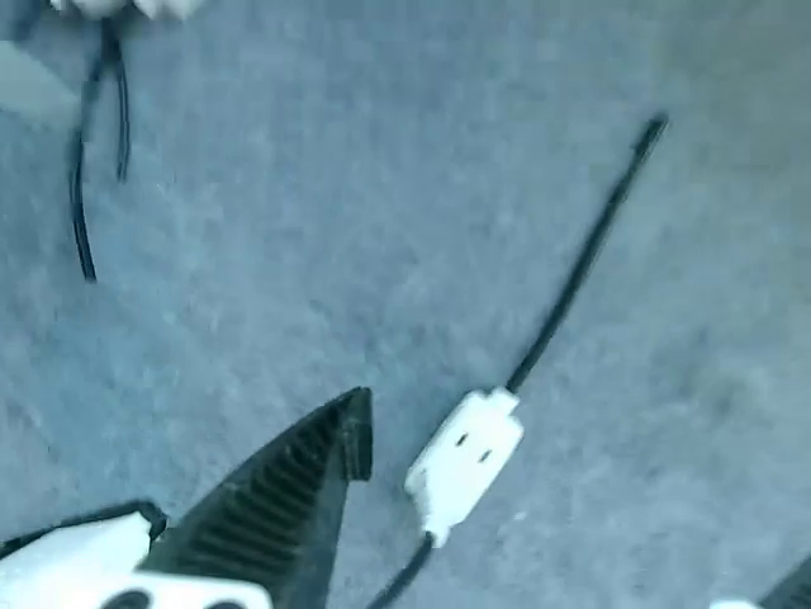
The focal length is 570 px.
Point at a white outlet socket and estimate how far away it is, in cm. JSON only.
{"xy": [464, 457], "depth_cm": 23.5}
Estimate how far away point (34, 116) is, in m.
0.254
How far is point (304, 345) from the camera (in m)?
0.256
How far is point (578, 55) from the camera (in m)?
0.236
